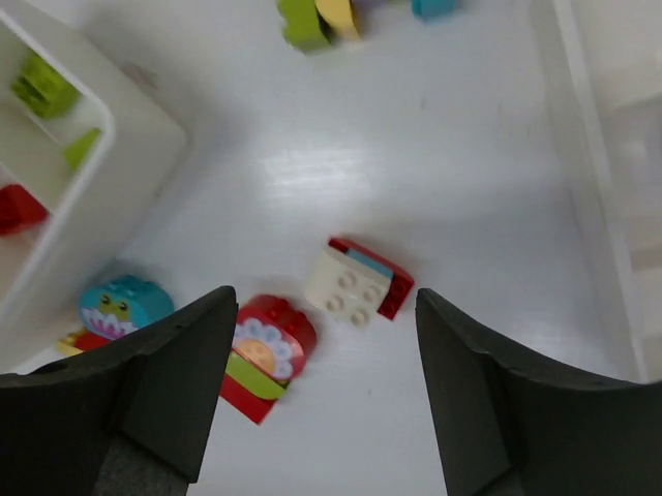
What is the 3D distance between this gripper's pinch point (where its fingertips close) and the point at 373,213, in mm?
139

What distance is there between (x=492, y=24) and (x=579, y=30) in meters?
0.048

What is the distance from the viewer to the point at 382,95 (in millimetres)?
262

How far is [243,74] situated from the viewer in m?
0.278

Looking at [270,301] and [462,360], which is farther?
[270,301]

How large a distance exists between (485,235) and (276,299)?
153mm

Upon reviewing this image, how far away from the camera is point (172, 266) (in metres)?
0.319

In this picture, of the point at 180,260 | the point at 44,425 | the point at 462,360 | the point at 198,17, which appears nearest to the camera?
the point at 44,425

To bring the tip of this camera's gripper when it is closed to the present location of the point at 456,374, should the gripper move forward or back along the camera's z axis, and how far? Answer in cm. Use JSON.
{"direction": "back", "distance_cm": 5.1}

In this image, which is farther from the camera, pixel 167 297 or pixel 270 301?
pixel 167 297

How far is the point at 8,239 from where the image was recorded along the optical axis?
318 millimetres

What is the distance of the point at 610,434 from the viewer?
4.8 centimetres

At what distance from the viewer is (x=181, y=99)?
0.954 feet

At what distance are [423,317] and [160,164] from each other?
0.221 meters

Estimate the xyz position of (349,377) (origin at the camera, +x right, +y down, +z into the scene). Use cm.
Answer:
(0.7, 10.0, 30.7)

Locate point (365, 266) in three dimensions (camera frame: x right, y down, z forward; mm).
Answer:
(15, 13, 242)

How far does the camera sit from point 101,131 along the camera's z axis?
0.272 m

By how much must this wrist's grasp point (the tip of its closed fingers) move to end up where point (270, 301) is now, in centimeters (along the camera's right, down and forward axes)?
(-4.5, 2.2, 14.6)

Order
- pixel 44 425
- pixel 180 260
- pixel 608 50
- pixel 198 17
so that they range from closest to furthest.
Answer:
pixel 44 425
pixel 608 50
pixel 198 17
pixel 180 260

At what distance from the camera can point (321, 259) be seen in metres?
0.241

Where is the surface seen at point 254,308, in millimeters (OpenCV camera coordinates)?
(-59, 44, 279)

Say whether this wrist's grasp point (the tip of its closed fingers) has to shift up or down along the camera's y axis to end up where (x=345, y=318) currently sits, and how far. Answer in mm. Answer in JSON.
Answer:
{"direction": "down", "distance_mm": 24}

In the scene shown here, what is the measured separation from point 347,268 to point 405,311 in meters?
0.079

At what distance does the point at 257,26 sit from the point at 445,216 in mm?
179

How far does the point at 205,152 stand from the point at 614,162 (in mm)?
268

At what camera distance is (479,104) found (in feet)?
0.825

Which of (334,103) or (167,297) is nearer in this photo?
(334,103)
